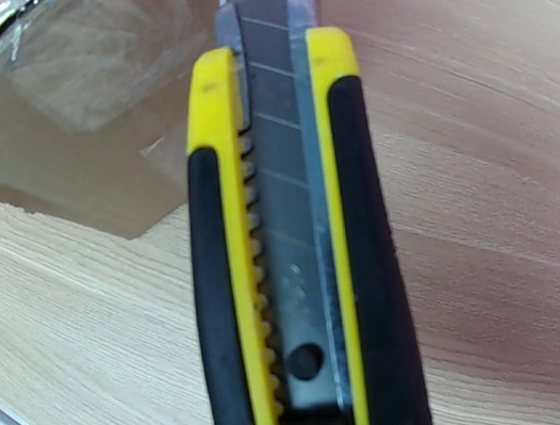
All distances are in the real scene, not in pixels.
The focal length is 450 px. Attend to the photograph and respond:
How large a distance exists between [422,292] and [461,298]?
0.85 inches

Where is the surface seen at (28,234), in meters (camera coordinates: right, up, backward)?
(-0.162, -0.011, -0.249)

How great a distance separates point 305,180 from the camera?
69 millimetres

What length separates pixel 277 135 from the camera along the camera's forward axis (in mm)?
72

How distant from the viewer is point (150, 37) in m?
0.112

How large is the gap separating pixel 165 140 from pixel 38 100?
0.223ft

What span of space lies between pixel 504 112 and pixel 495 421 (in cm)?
17.4

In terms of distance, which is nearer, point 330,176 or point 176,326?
point 330,176

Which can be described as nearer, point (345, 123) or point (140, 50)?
point (345, 123)

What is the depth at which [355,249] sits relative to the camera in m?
0.062

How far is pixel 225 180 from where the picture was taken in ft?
0.223

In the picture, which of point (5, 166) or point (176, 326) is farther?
point (176, 326)

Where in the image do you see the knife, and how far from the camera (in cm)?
[286, 228], 6.8 cm

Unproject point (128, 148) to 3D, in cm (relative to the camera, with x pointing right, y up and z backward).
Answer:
(-5.5, 2.3, -15.3)

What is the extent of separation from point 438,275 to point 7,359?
0.884 feet

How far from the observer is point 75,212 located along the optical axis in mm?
169

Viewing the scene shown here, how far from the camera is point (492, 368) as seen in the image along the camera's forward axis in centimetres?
20.6

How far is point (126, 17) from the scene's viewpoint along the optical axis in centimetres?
9.9
